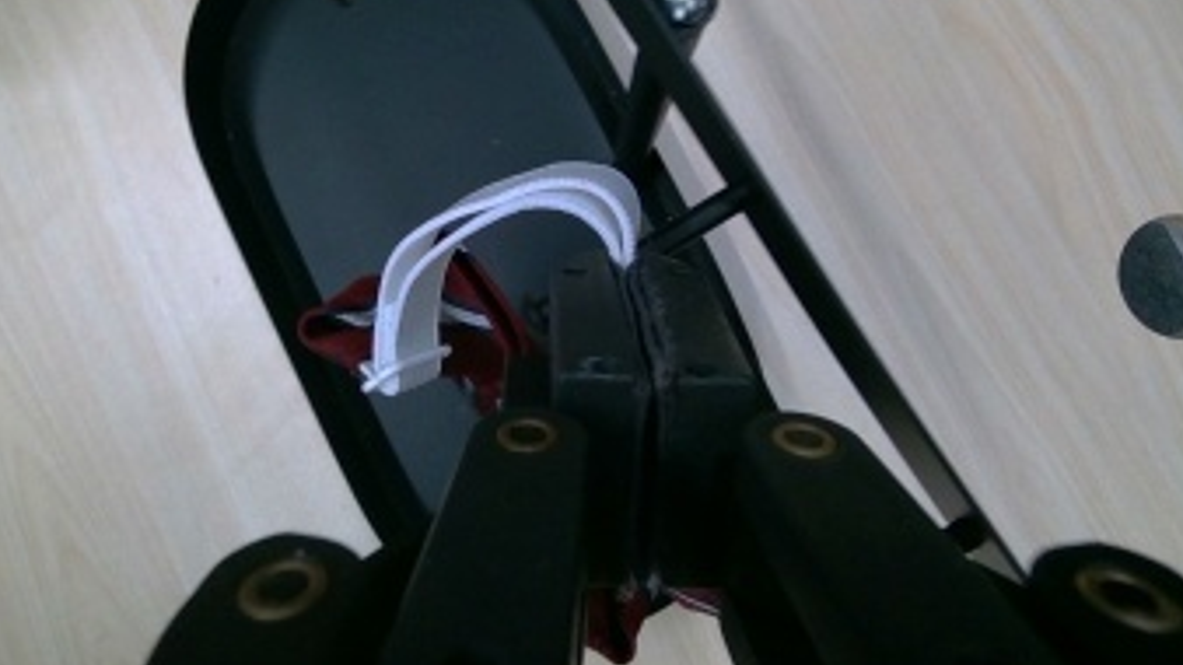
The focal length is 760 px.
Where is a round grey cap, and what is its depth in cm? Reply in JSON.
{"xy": [1181, 278], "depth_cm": 29.7}
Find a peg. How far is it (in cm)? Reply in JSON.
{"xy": [705, 218], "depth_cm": 10.0}
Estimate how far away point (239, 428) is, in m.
0.305
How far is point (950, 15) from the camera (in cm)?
30.6
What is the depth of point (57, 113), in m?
0.320
